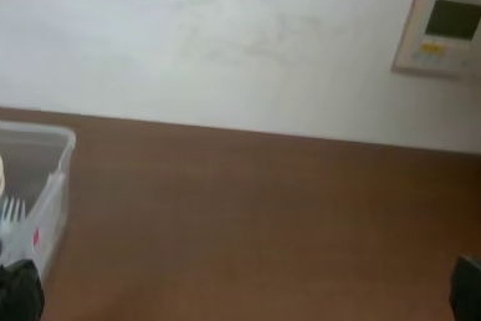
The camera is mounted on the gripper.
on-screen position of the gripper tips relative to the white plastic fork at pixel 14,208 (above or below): below
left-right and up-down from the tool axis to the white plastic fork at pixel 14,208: left by 22.0 cm, down by 15.8 cm
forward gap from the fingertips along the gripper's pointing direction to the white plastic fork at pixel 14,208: 25.4 cm
